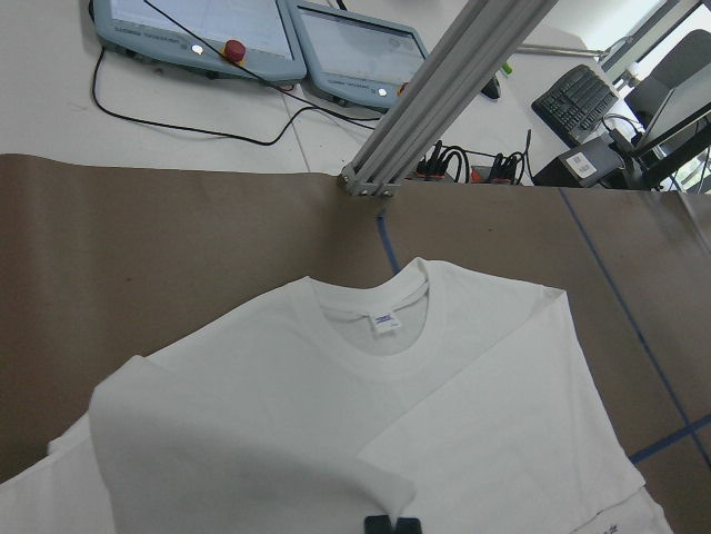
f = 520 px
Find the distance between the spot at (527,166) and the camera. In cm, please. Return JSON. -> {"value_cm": 100.8}
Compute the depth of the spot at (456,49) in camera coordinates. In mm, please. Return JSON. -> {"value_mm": 463}
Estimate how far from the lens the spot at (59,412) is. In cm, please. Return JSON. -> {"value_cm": 36.3}
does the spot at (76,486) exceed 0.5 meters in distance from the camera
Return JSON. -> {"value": false}
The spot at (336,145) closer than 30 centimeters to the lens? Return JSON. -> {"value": false}
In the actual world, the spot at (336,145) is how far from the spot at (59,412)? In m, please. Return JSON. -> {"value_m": 0.569}
